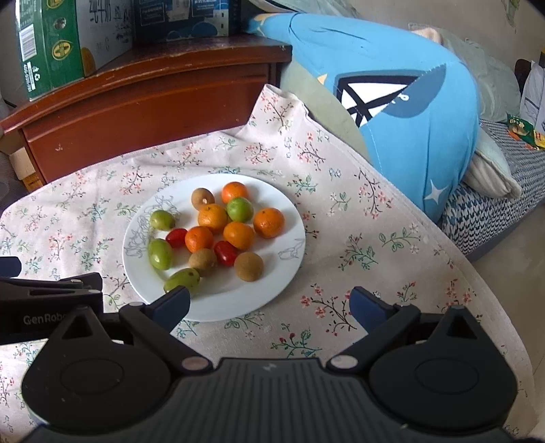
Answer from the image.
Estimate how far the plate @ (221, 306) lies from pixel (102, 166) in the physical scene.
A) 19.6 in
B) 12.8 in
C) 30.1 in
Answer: B)
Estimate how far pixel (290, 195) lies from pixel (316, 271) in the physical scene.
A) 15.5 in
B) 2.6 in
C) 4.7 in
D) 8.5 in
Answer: C)
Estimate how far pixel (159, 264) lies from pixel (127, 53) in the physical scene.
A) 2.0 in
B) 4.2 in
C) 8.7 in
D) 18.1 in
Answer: D)
